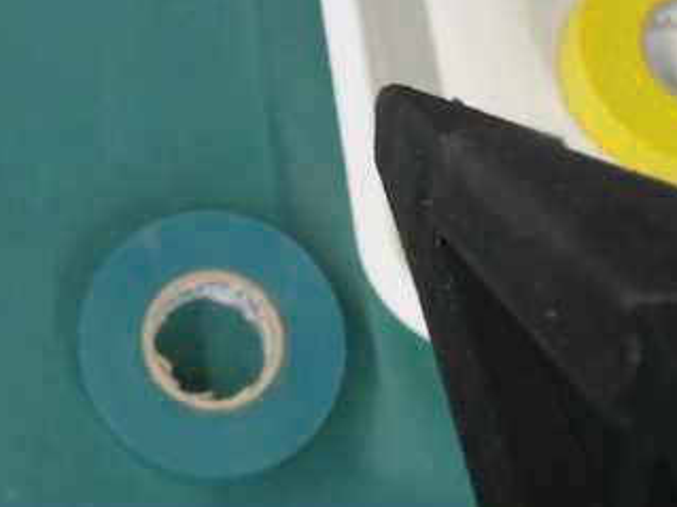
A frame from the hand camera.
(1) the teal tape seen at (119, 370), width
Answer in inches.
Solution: The teal tape seen at (119, 370): about 2.8 inches.
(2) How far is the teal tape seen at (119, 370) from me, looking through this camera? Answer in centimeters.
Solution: Its depth is about 35.7 centimeters.
